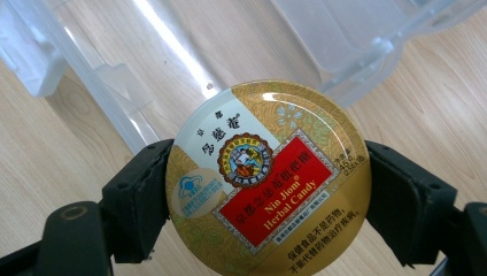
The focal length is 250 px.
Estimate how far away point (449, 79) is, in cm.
29.5
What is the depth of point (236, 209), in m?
0.077
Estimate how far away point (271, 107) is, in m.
0.075
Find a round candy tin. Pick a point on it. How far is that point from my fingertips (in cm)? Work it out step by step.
Where the fingertips would meet: pixel (262, 152), depth ≈ 11.2 cm
Round candy tin: pixel (268, 175), depth ≈ 7.6 cm
Ahead = object depth − fingertip depth = 7.6 − 11.2 = -3.6 cm
Right of the fingertips ≈ -0.1 cm
Down from the fingertips ≈ 0.5 cm
Straight-line distance = √(ahead² + right² + down²) = √((-3.6)² + (-0.1)² + 0.5²) = 3.6 cm
